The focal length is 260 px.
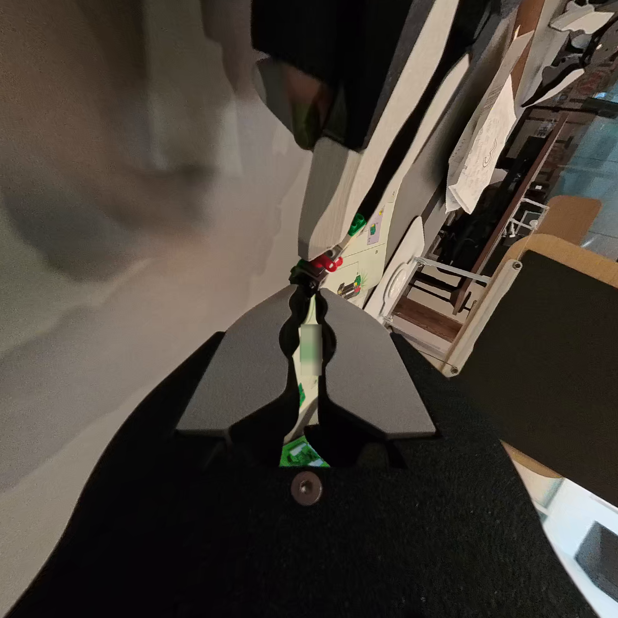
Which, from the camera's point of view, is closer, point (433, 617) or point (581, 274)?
point (433, 617)

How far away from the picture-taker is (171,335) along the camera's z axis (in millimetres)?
171

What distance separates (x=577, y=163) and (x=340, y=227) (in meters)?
5.157

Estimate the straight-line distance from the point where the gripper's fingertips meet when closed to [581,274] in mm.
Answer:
491

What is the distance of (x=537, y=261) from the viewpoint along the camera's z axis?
41.0 centimetres

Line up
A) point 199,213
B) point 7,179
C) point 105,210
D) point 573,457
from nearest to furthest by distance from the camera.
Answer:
point 7,179 → point 105,210 → point 199,213 → point 573,457

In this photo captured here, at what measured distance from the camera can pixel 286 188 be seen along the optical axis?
190 millimetres

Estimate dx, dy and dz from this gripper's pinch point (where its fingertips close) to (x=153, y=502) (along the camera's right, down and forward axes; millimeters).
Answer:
(-29, 45, -96)

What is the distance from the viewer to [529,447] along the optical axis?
15.61 inches

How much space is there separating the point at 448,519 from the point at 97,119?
162 mm

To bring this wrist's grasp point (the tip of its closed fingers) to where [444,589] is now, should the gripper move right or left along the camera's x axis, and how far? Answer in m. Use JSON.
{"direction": "right", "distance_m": 0.020}

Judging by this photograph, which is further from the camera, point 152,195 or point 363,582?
point 152,195

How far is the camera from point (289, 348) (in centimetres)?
10.5

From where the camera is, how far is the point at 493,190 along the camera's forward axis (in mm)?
2119

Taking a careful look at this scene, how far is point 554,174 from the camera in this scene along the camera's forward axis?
3500 millimetres

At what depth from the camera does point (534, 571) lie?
0.042 m

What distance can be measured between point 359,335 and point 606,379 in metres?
0.519

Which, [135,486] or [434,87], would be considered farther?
[434,87]

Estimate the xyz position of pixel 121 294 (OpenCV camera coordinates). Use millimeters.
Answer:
(-98, -8, 135)

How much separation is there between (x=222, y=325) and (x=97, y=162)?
0.402 feet

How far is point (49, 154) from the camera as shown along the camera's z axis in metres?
0.094

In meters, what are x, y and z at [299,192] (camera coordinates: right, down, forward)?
(-0.007, -0.091, 0.202)

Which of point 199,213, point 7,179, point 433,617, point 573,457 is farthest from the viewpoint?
point 573,457

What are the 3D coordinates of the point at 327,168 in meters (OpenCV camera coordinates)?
(0.006, -0.045, 0.083)

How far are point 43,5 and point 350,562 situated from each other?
16.4 centimetres

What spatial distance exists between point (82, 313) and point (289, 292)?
3.99 inches

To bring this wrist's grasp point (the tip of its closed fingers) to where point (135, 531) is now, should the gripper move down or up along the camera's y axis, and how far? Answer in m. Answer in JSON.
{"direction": "down", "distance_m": 0.047}
